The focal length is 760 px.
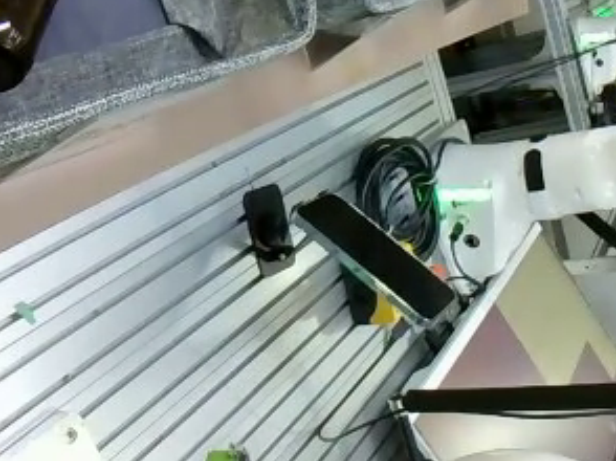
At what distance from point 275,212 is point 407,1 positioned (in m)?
0.281

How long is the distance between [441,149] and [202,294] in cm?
52.1

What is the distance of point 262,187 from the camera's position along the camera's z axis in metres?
0.750

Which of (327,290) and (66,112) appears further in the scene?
(327,290)

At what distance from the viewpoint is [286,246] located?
75.6cm

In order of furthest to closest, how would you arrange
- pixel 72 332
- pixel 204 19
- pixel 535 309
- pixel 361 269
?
pixel 535 309 → pixel 361 269 → pixel 72 332 → pixel 204 19

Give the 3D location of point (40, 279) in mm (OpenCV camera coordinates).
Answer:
(-193, 35, 527)

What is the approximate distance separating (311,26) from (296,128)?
382 millimetres

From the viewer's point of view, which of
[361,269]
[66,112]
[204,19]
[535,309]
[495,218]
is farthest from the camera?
[535,309]

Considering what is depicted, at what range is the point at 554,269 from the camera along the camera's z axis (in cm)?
124.1

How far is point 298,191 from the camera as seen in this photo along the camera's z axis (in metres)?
0.809

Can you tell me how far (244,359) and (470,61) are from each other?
171.7cm

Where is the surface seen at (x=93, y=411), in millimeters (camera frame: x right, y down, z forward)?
(-163, 136, 549)

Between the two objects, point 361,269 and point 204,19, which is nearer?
point 204,19

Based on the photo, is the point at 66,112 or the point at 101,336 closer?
the point at 66,112

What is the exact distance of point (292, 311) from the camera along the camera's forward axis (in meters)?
0.771

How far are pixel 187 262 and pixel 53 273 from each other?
0.145 meters

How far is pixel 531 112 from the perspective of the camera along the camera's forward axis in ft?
7.902

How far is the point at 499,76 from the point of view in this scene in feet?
6.860

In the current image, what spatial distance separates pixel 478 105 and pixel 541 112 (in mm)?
233

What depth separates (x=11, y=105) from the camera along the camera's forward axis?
0.345 meters

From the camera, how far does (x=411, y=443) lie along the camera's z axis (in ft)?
2.933

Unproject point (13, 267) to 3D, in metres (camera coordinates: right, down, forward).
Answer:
(-0.207, 0.025, 0.508)
